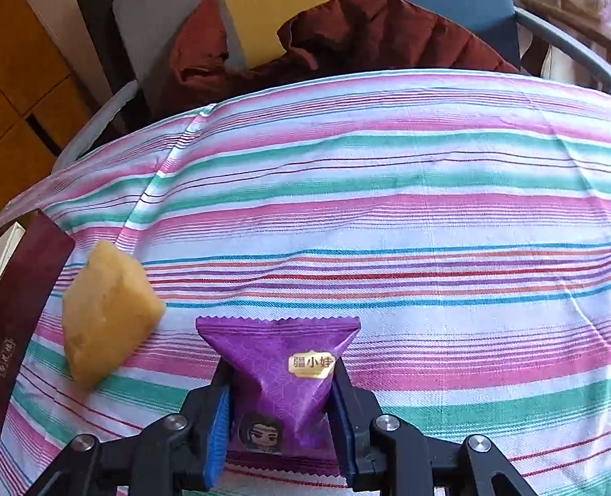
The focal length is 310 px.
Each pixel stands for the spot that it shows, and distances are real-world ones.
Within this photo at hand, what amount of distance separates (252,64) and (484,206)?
0.80 metres

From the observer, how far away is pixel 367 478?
0.200 feet

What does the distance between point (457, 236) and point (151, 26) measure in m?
0.99

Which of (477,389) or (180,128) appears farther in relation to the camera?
(180,128)

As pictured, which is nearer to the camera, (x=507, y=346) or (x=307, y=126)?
(x=507, y=346)

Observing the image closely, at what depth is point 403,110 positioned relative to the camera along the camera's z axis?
230mm

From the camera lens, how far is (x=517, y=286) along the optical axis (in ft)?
0.41

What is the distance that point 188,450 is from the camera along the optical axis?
0.209 feet

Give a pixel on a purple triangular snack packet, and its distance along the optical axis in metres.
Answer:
(282,363), 0.095 metres

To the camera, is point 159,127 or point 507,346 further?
point 159,127

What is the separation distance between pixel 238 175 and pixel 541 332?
0.696ft

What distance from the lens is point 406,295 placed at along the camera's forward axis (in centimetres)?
13.7

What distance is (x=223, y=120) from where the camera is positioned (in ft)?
0.96

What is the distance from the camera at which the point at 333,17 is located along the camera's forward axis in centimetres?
37.1

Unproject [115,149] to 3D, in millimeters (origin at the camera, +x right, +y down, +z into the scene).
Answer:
(-256, -143, 356)

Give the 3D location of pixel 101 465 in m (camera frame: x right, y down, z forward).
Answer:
(-0.052, 0.055, 0.052)

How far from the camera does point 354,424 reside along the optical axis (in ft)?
0.25

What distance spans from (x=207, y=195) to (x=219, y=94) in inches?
16.34
